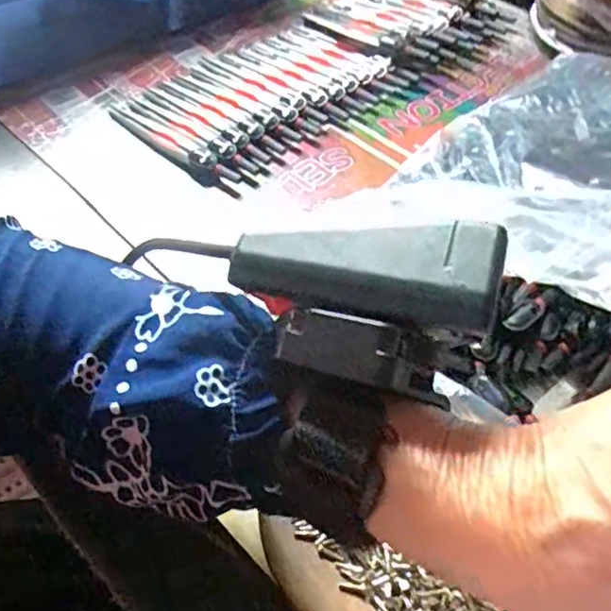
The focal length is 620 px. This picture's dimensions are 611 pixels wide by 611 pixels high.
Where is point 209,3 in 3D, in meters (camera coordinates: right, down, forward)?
(-0.085, -0.261, 0.524)

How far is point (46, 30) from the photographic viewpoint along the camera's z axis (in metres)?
0.451

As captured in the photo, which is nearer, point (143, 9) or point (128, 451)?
point (128, 451)

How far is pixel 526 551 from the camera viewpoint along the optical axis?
140 mm

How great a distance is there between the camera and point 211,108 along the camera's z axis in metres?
0.447

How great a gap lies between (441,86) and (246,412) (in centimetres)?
40.4

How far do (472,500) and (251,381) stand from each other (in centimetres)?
6.1

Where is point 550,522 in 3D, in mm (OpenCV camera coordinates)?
(50, 45, 139)

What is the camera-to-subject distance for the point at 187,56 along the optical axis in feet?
1.648

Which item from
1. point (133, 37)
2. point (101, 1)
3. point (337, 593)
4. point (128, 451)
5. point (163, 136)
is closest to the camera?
point (128, 451)

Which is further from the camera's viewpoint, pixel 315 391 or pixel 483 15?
pixel 483 15

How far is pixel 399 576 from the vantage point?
24.7cm

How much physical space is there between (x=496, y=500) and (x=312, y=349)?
0.177 feet

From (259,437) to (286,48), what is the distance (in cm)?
40.9

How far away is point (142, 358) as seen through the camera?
0.581 ft

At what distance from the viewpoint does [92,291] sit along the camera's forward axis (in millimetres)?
192

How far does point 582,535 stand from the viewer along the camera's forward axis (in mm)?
136

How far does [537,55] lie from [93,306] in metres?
0.463

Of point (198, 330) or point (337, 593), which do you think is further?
point (337, 593)

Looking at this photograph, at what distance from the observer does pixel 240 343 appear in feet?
0.584

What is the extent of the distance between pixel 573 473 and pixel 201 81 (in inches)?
16.22

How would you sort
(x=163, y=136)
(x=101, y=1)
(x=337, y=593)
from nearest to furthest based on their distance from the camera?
(x=337, y=593), (x=163, y=136), (x=101, y=1)

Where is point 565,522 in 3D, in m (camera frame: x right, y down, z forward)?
(0.053, 0.045, 0.138)
